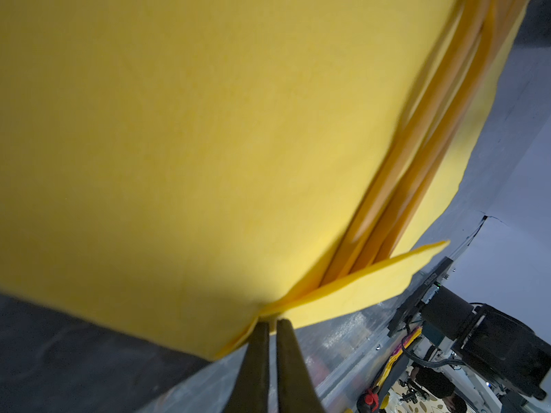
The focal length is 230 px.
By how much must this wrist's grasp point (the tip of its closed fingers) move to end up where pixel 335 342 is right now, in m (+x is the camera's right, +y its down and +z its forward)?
(0.053, 0.055, 0.101)

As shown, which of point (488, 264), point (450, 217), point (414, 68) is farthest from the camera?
point (488, 264)

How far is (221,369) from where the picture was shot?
0.313 feet

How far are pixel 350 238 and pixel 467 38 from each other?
74mm

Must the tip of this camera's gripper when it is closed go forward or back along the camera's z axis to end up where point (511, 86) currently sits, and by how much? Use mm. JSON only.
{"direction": "forward", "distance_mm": 70}

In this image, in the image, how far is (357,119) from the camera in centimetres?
6.3

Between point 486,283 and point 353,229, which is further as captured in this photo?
point 486,283

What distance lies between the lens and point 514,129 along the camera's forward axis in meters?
0.257

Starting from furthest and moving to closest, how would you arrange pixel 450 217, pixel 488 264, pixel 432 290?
pixel 488 264 > pixel 432 290 > pixel 450 217

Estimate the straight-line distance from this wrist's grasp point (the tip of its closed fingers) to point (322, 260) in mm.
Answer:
37

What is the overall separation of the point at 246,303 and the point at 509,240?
2.469 feet

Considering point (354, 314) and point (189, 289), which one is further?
point (354, 314)

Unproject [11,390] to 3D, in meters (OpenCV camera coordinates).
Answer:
(-0.053, 0.035, 0.046)

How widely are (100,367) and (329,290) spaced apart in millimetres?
82

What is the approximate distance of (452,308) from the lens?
37.8cm

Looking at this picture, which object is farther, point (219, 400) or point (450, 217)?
point (450, 217)

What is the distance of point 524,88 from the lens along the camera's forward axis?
0.195m

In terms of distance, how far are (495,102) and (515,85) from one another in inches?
1.29

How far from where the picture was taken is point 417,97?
0.079 m

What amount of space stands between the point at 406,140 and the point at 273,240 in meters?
0.059

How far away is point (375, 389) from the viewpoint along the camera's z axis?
614 mm

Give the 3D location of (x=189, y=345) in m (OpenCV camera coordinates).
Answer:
(-0.027, 0.041, 0.074)

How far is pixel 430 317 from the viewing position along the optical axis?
1.267 feet

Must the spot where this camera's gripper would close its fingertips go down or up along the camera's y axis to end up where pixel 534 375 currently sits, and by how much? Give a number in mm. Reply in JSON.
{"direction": "down", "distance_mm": 146}

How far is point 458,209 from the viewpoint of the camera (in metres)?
0.263

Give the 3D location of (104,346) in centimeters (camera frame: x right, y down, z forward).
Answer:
(-4.1, 3.1, 5.5)

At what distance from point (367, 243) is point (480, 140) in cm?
14.6
